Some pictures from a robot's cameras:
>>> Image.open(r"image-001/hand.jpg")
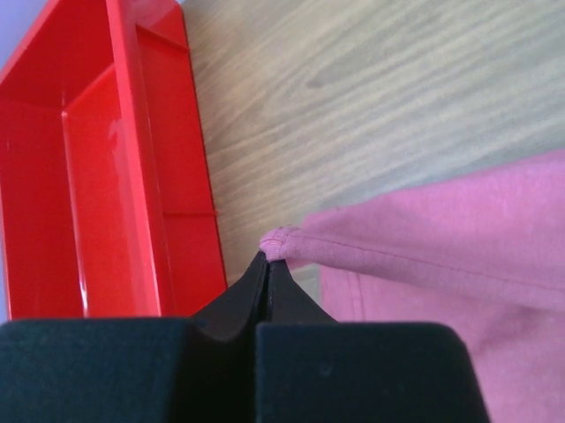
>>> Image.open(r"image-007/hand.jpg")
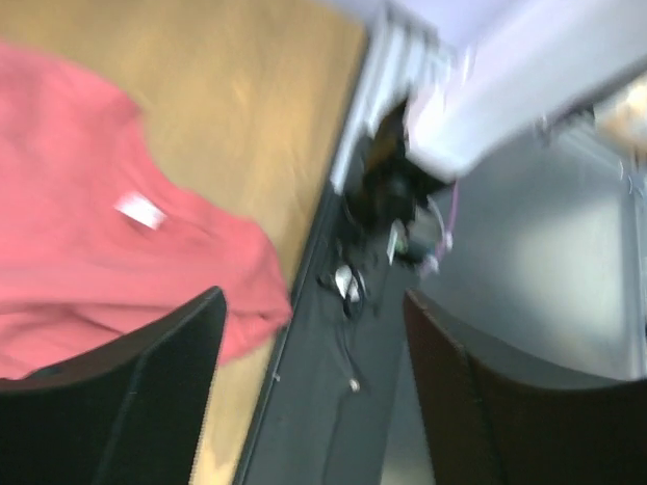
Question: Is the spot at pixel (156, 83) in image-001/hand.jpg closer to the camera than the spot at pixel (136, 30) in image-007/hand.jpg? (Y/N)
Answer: Y

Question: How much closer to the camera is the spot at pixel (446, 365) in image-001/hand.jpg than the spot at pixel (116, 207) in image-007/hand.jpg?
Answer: 32.5 centimetres

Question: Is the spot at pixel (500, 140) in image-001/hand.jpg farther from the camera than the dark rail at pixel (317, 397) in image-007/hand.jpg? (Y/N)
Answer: N

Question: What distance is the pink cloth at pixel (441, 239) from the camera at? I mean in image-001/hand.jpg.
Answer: 18.0 centimetres

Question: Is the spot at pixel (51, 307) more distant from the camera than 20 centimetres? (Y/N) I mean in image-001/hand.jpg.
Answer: Y

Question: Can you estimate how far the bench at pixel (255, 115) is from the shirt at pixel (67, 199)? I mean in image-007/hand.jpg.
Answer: 19.9 centimetres

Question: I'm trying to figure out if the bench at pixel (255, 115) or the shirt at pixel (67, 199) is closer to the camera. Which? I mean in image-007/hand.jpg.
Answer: The shirt

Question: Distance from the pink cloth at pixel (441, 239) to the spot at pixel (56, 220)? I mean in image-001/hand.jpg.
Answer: 44.1 centimetres

